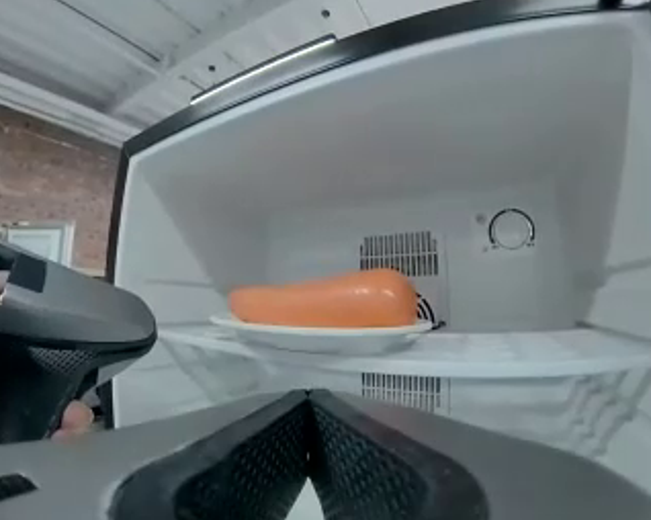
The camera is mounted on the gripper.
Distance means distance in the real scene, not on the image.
Straight-line distance, the spot at pixel 582,314 to the spot at pixel 375,5?
Around 2114 mm, point to point.

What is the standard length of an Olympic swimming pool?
An Olympic swimming pool is 50 metres long.

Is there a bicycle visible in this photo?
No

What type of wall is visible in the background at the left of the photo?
A brick wall

Determine whether the plate @ 324,336 is positioned at a distance of less than 360 mm from the camera.
yep

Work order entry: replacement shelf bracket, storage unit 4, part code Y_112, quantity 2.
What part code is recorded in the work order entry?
Y_112

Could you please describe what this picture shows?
The picture shows an orange, elongated object resting on a white plate on a shelf inside an open refrigerator compartment, with dark gripper jaws in the foreground.

What's the spatial distance between the spot at pixel 482,381 and the plate @ 324,336?
About 209 mm apart.

If you measured from the camera, how much farther would the spot at pixel 582,314 be than the spot at pixel 62,406?
The spot at pixel 582,314 is 117 mm farther back.

